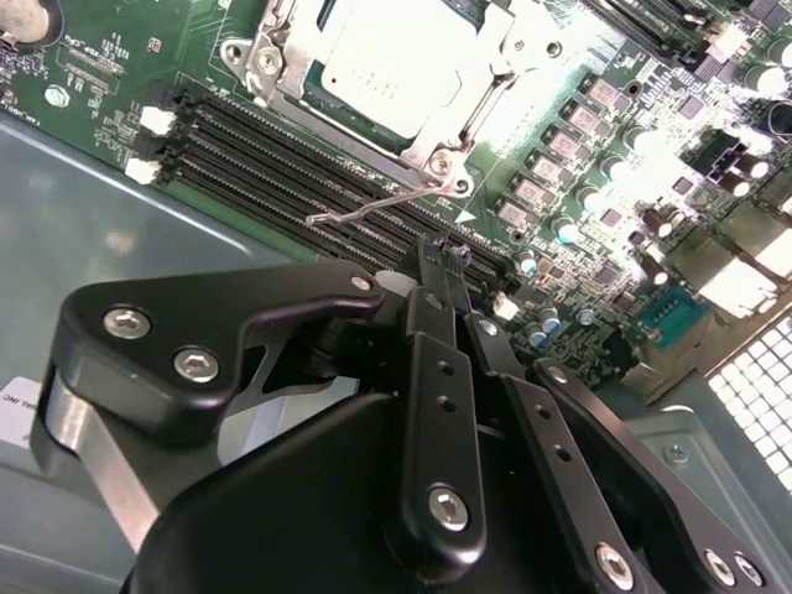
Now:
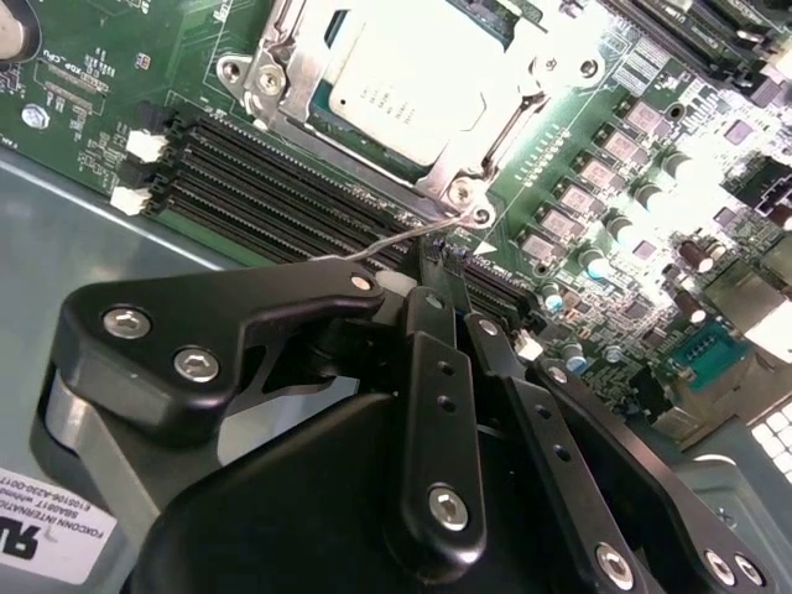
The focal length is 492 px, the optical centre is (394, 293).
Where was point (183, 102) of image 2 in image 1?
[191, 81]
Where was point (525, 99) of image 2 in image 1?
[496, 77]
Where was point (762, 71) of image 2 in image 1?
[707, 50]
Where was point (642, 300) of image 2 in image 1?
[611, 265]
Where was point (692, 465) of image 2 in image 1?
[655, 415]
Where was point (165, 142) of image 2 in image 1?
[174, 118]
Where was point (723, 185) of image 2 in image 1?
[679, 156]
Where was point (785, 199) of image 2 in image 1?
[733, 167]
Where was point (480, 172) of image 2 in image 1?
[458, 145]
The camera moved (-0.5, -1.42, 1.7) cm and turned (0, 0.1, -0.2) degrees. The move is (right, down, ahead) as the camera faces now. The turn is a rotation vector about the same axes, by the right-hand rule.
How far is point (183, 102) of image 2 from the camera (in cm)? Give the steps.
Match in image 1: (191, 81)
Lens distortion: small
Without the rotation = (191, 81) rotated by (0, -0.1, 0.2) degrees = (191, 80)
Shift in y = 80 - 102 = -22 px
Pixels from centre = 80 - 293 = -213 px
Depth = (focal length × move down - pixels from centre × move ahead) / shift = (492 × (-1.42) - (-213) × 1.7) / (-22) = (-698.64 - (-362.1)) / (-22) = -336.54 / (-22) = 15.3 cm
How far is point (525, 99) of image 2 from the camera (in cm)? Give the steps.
Match in image 1: (496, 77)
Lens distortion: small
Without the rotation = (496, 77) rotated by (0, -0.1, 0.2) degrees = (496, 77)
Shift in x = 496 - 525 = -29 px
Pixels from centre = 496 - 394 = 102 px
Depth = (focal length × move right - pixels from centre × move ahead) / shift = (492 × (-0.5) - 102 × 1.7) / (-29) = (-246 - 173.4) / (-29) = -419.4 / (-29) = 14.5 cm
